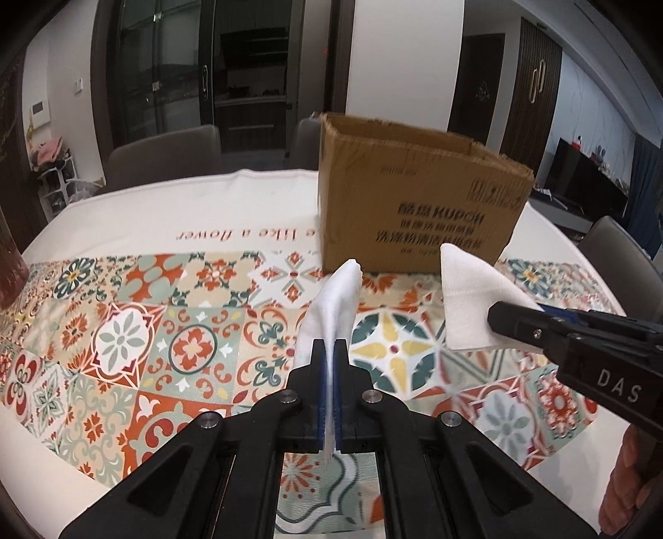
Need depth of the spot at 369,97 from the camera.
The spot at 369,97 sits about 103.4 cm away.
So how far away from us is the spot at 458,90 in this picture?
Approximately 233.8 cm.
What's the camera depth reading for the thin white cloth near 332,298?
Around 13.0 cm.
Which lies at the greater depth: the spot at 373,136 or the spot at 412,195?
Looks like the spot at 373,136.
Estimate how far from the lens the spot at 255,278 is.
About 27.2 cm from the camera.
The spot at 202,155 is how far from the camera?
51.0 cm from the camera.
